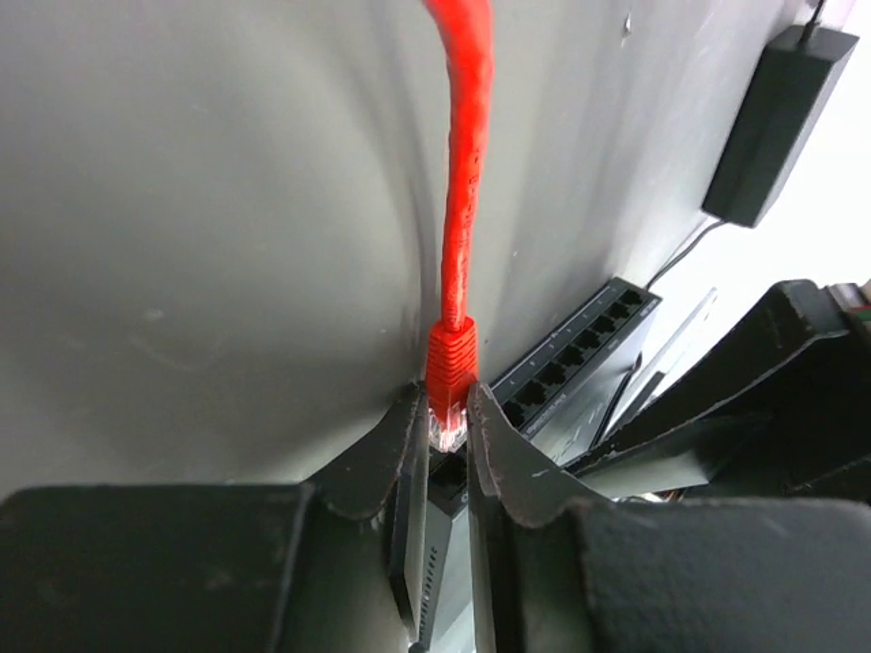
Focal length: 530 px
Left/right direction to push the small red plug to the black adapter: right.
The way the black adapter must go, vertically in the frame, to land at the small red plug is down.
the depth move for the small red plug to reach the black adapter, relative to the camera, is farther
